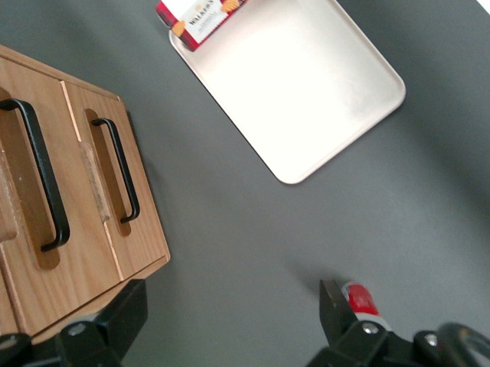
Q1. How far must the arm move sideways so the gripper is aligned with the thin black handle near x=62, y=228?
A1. For the thin black handle near x=62, y=228: 7.4 inches left.

